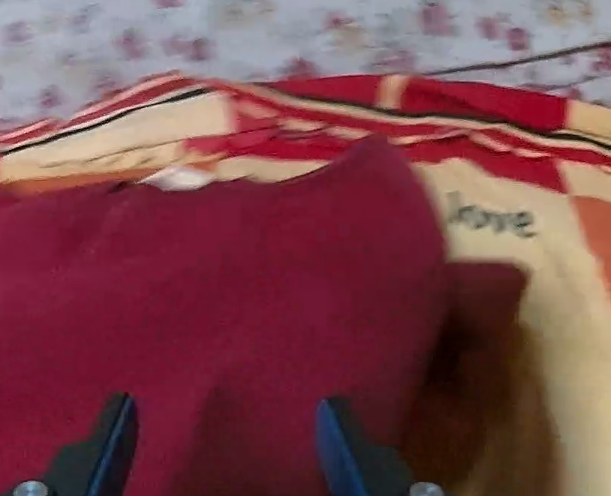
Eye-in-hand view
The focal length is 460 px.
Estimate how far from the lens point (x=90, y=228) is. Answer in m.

roughly 0.241 meters

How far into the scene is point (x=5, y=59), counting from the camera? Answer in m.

roughly 0.390 meters

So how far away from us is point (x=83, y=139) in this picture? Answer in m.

roughly 0.384 meters

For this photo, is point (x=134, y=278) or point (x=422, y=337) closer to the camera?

point (x=422, y=337)

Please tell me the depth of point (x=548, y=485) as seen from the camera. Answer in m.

roughly 0.147 meters

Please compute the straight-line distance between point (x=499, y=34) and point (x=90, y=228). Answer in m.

roughly 0.317 meters

